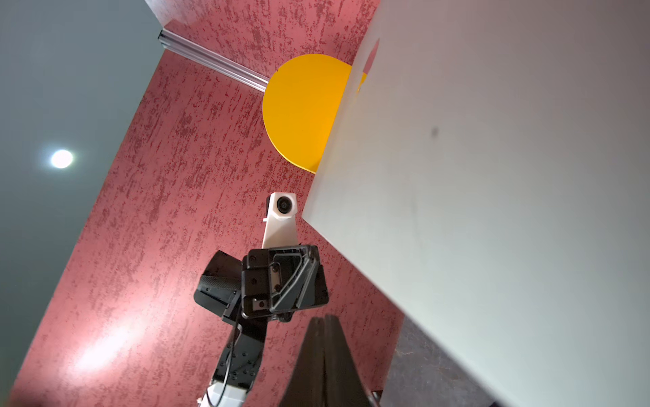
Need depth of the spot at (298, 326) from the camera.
27.4 inches
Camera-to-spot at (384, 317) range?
29.2 inches
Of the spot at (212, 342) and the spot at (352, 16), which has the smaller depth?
the spot at (352, 16)
